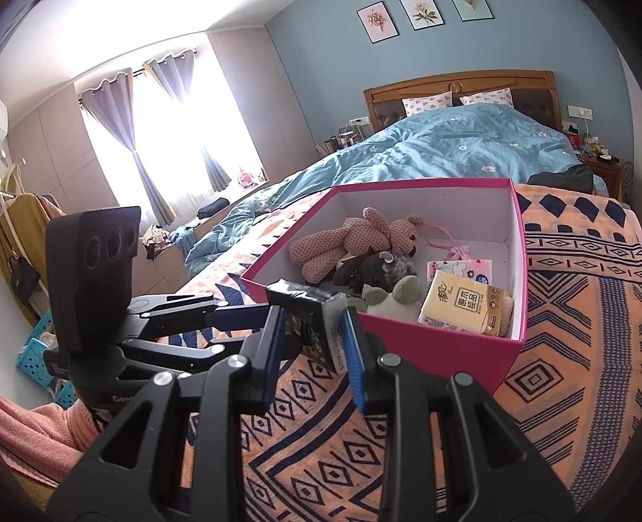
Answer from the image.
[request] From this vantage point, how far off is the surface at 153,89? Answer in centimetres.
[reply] 167.7 cm
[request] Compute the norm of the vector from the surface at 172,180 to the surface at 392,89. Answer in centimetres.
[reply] 221.1 cm
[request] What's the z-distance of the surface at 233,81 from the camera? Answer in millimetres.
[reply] 1976 mm
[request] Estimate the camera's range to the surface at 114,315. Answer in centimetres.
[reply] 12.0 cm
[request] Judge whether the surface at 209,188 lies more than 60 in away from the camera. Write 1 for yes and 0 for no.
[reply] 1
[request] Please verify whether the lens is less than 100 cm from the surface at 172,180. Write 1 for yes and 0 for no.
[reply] 0
